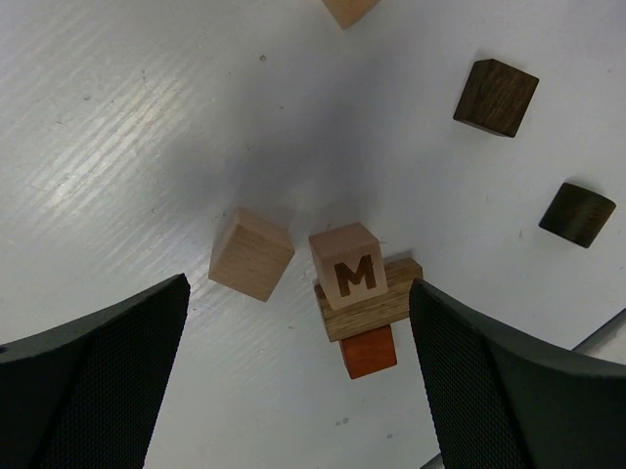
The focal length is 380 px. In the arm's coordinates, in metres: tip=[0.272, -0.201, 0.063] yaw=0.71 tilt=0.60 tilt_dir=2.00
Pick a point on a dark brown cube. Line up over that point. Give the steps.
Dark brown cube: at (499, 90)
Where the gripper would land: (287, 255)
Error right in the picture ≈ 0.106 m
Error up in the picture ≈ 0.074 m
Picture right, in the arm's axes = (cos(yaw), sin(yaw)) = (cos(0.71), sin(0.71)) = (0.758, 0.652)
Picture up, in the arm's axes = (-sin(yaw), cos(yaw)) = (-0.652, 0.758)
Move = error right × picture right + error up × picture up = 0.106 × (0.758, 0.652) + 0.074 × (-0.652, 0.758) = (0.032, 0.125) m
Goal = tip + move = (0.272, -0.201) + (0.032, 0.125) = (0.304, -0.076) m
Length of the move = √(0.032² + 0.125²) = 0.129 m
Lined up before the move (within 0.02 m)? 0.129 ≥ 0.02, so no
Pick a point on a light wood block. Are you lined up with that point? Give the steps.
Light wood block: at (252, 251)
Where the gripper would land: (287, 255)
Error right in the picture ≈ -0.016 m
Error up in the picture ≈ 0.003 m
Picture right, in the arm's axes = (cos(yaw), sin(yaw)) = (cos(0.71), sin(0.71)) = (0.758, 0.652)
Picture up, in the arm's axes = (-sin(yaw), cos(yaw)) = (-0.652, 0.758)
Move = error right × picture right + error up × picture up = -0.016 × (0.758, 0.652) + 0.003 × (-0.652, 0.758) = (-0.014, -0.008) m
Goal = tip + move = (0.272, -0.201) + (-0.014, -0.008) = (0.258, -0.209) m
Length of the move = √((-0.014)² + (-0.008)²) = 0.016 m
Lined up (within 0.02 m)? 0.016 < 0.02, so yes
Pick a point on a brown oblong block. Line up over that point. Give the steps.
Brown oblong block: at (579, 212)
Where the gripper would land: (287, 255)
Error right in the picture ≈ 0.172 m
Error up in the picture ≈ 0.009 m
Picture right, in the arm's axes = (cos(yaw), sin(yaw)) = (cos(0.71), sin(0.71)) = (0.758, 0.652)
Picture up, in the arm's axes = (-sin(yaw), cos(yaw)) = (-0.652, 0.758)
Move = error right × picture right + error up × picture up = 0.172 × (0.758, 0.652) + 0.009 × (-0.652, 0.758) = (0.125, 0.119) m
Goal = tip + move = (0.272, -0.201) + (0.125, 0.119) = (0.397, -0.082) m
Length of the move = √(0.125² + 0.119²) = 0.173 m
Lined up before the move (within 0.02 m)? 0.173 ≥ 0.02, so no
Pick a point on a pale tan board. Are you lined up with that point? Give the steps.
Pale tan board: at (379, 312)
Where the gripper would land: (287, 255)
Error right in the picture ≈ 0.052 m
Error up in the picture ≈ -0.044 m
Picture right, in the arm's axes = (cos(yaw), sin(yaw)) = (cos(0.71), sin(0.71)) = (0.758, 0.652)
Picture up, in the arm's axes = (-sin(yaw), cos(yaw)) = (-0.652, 0.758)
Move = error right × picture right + error up × picture up = 0.052 × (0.758, 0.652) + (-0.044) × (-0.652, 0.758) = (0.068, 0.001) m
Goal = tip + move = (0.272, -0.201) + (0.068, 0.001) = (0.340, -0.200) m
Length of the move = √(0.068² + 0.001²) = 0.068 m
Lined up (within 0.02 m)? 0.068 ≥ 0.02, so no
